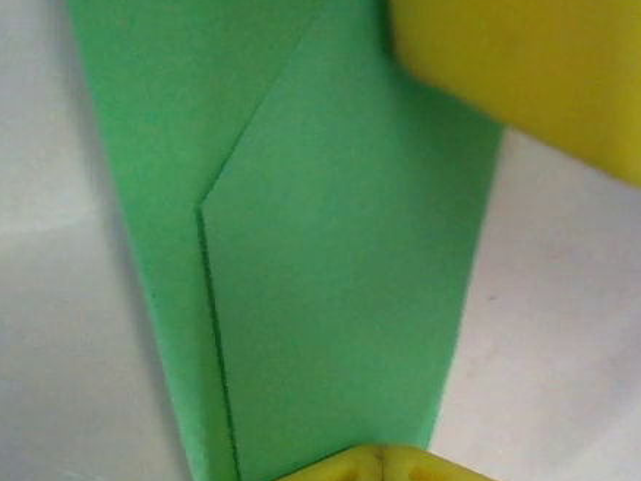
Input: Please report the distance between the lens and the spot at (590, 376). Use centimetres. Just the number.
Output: 12.0
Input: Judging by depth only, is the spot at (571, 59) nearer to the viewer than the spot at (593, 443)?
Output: yes
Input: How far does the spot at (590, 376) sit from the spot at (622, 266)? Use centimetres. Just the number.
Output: 2.5
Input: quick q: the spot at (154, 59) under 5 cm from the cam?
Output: no
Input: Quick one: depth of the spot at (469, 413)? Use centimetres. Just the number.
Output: 10.3
